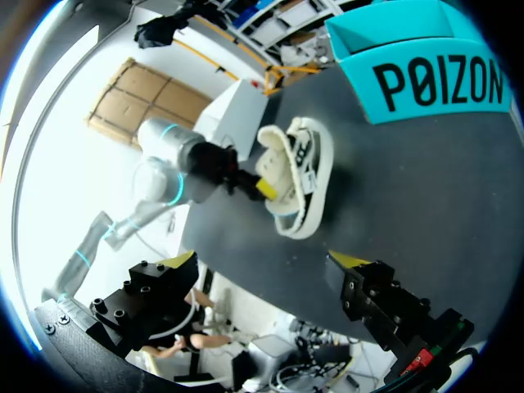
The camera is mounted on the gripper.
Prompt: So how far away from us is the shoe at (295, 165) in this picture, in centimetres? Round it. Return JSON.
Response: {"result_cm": 26}

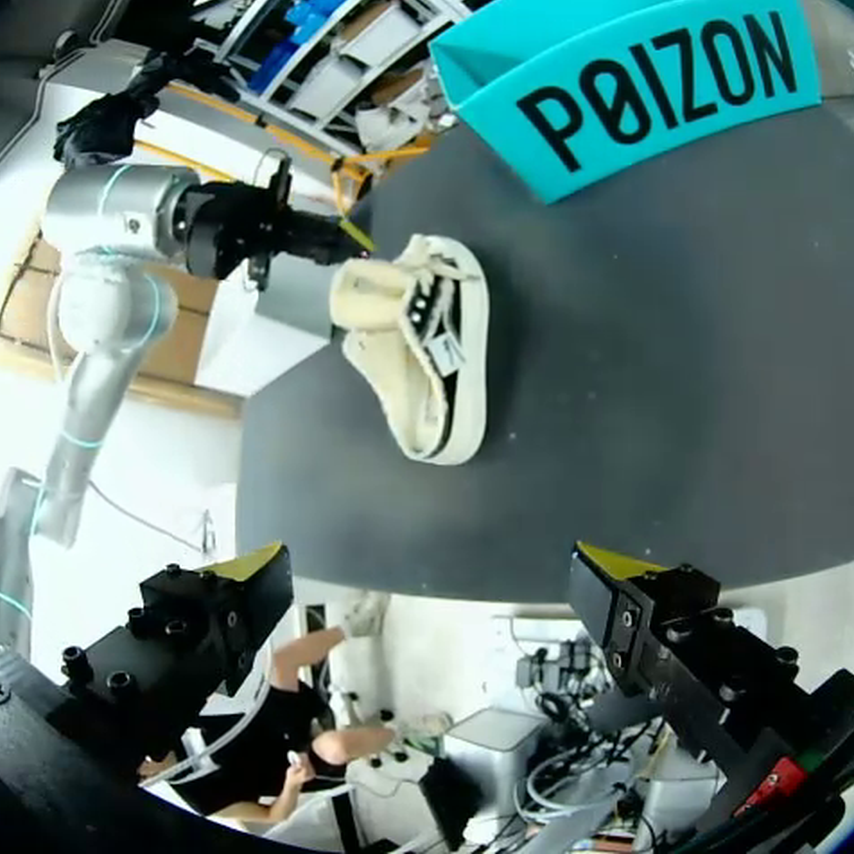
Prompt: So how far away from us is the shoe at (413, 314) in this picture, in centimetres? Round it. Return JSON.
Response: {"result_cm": 32}

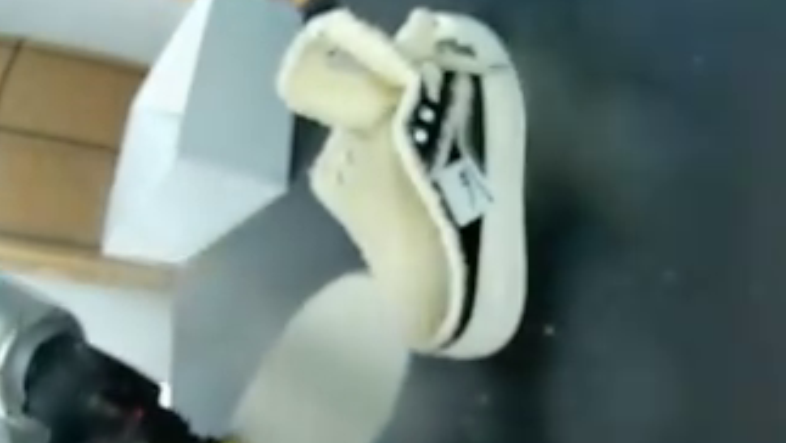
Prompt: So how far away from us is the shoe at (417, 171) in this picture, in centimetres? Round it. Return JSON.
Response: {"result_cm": 27}

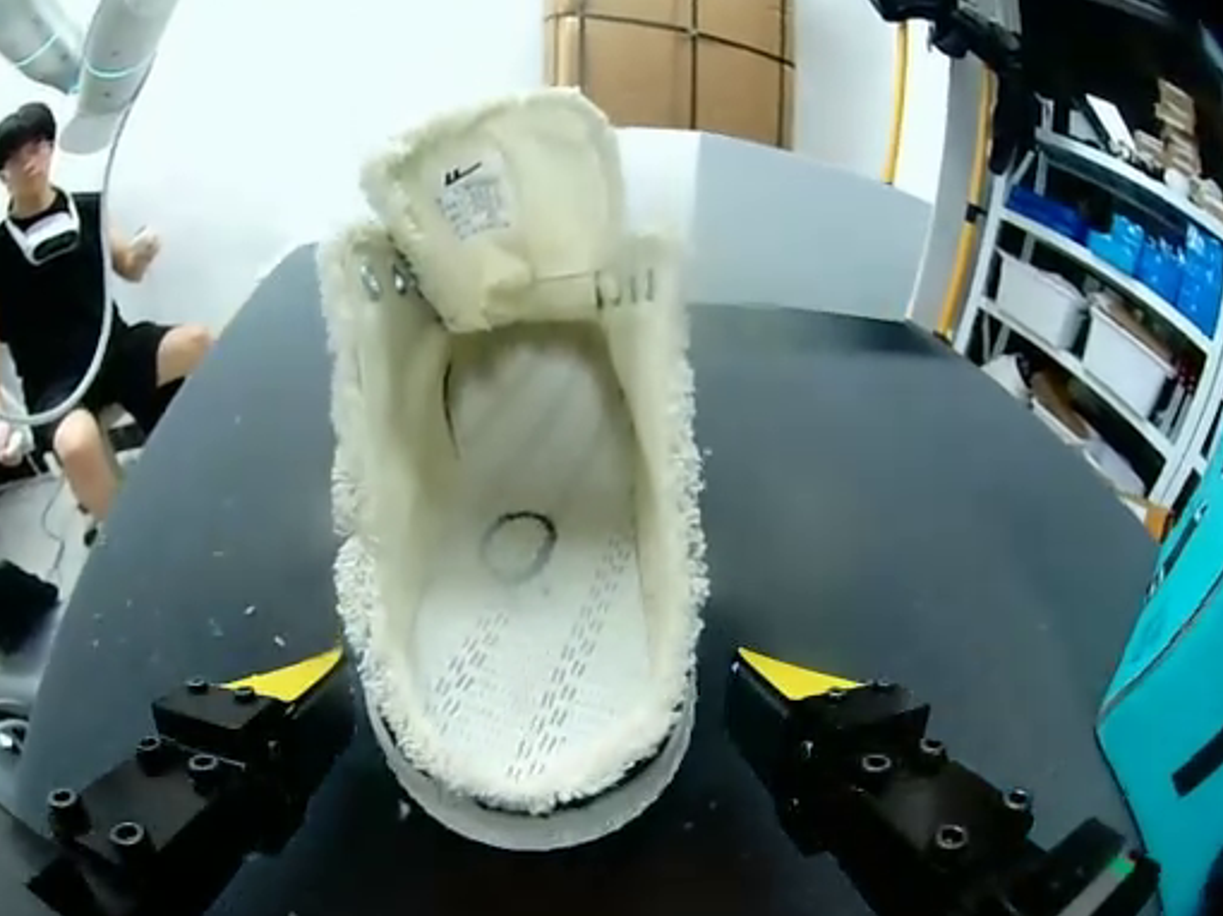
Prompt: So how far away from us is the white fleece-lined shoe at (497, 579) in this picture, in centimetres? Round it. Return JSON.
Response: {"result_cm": 15}

